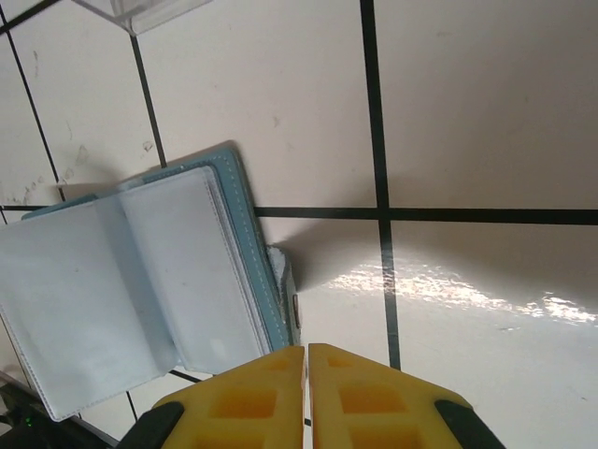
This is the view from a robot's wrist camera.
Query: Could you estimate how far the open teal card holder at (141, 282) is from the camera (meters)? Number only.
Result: 0.178
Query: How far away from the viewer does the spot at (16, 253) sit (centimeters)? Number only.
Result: 16.6
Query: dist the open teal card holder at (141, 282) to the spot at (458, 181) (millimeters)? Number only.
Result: 147
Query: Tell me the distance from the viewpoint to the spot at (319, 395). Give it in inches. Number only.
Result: 2.5
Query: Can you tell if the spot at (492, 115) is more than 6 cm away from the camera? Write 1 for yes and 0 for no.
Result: 1
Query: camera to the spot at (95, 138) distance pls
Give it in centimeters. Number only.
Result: 18.5
